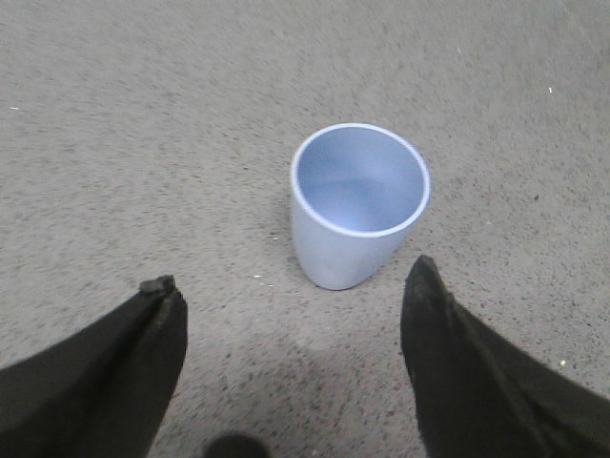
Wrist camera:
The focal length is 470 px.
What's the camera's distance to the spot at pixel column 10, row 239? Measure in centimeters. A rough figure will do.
34
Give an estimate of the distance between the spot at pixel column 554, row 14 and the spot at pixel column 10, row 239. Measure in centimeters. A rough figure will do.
60
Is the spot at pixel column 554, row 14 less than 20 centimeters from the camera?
no
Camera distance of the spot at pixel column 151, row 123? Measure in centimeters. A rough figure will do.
41
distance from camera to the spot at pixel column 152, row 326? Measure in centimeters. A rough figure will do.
9
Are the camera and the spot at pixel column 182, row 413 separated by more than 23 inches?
no
